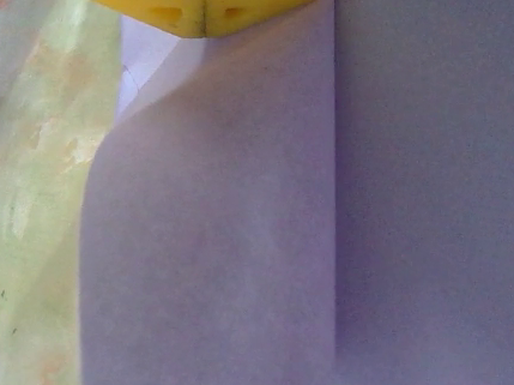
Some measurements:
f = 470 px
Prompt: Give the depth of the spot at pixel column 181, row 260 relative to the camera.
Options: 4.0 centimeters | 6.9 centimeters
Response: 6.9 centimeters

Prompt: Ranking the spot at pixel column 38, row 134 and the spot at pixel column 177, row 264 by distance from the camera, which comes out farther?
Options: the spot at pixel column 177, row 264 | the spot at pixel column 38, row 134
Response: the spot at pixel column 38, row 134

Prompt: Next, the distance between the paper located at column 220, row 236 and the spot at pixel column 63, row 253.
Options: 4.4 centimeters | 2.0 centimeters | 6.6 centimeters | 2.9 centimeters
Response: 6.6 centimeters

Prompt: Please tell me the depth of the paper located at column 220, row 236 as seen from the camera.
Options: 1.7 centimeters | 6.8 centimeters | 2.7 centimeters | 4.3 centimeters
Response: 6.8 centimeters

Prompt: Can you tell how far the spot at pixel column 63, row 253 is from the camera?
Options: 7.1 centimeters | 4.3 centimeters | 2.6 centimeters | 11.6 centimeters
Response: 11.6 centimeters

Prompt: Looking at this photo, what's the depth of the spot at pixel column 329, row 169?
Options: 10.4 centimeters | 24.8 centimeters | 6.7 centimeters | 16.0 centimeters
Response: 6.7 centimeters

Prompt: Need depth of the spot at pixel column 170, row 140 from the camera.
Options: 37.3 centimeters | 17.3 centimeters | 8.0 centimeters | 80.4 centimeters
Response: 8.0 centimeters

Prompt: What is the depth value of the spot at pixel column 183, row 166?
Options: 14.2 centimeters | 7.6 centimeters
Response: 7.6 centimeters

